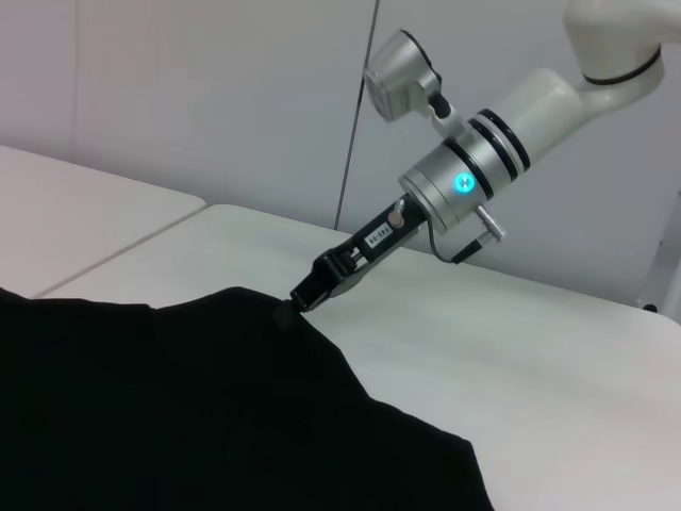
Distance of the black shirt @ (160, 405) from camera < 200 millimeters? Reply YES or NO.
NO
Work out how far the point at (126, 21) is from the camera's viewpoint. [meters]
approximately 0.826 meters
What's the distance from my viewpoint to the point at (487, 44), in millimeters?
approximately 749 millimeters
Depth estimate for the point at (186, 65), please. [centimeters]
approximately 82.9 centimeters
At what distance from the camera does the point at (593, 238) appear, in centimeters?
approximately 79.9 centimeters
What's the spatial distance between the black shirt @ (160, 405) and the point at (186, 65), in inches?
approximately 21.2 inches
